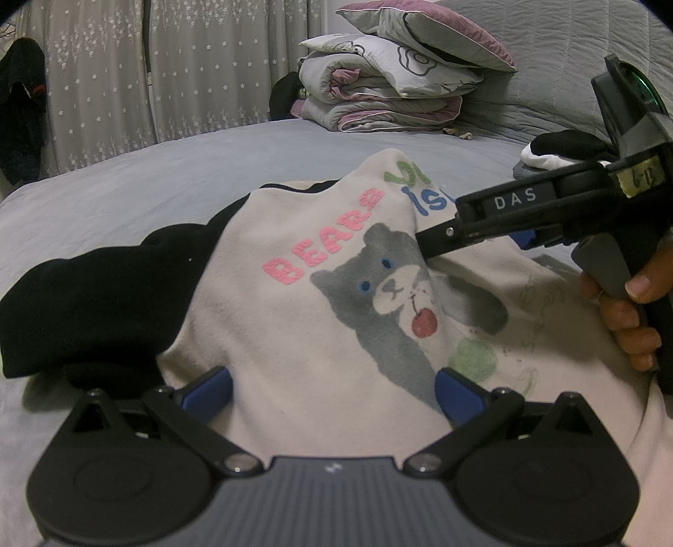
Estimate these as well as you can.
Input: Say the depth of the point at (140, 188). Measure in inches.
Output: 18.1 in
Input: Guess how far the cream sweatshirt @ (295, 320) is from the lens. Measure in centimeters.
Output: 16.2 cm
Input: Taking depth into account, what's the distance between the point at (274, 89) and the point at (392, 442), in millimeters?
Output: 2018 mm
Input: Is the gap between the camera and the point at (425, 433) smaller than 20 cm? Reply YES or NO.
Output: YES
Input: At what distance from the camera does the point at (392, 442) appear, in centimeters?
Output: 11.5 cm
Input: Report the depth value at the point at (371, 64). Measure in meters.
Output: 0.758 m
